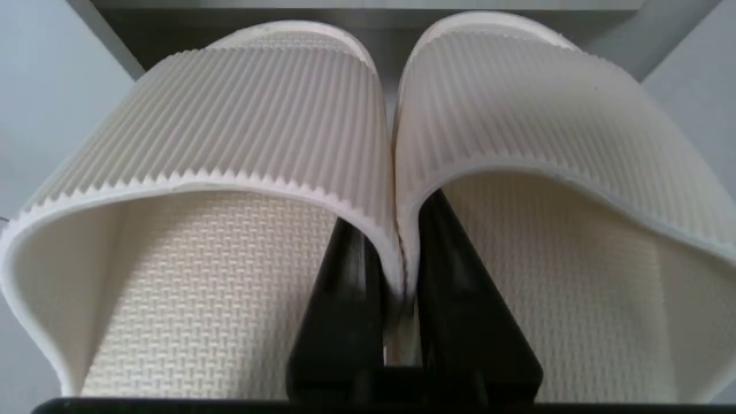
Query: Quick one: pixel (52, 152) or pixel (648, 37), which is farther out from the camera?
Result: pixel (52, 152)
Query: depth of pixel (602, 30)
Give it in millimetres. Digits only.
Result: 215
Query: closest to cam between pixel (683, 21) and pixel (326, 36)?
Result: pixel (326, 36)
